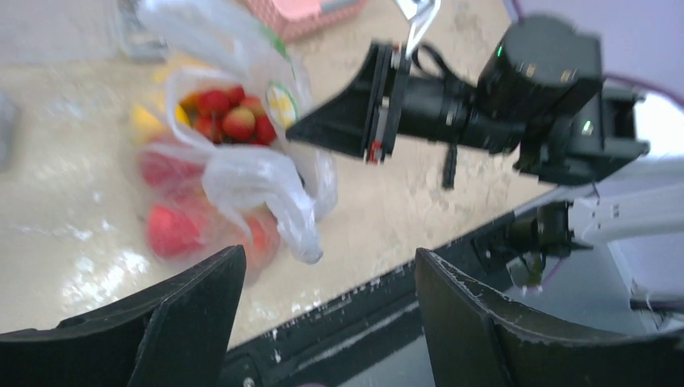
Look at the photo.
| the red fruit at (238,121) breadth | 3.8 cm. |
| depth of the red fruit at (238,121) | 42.0 cm. |
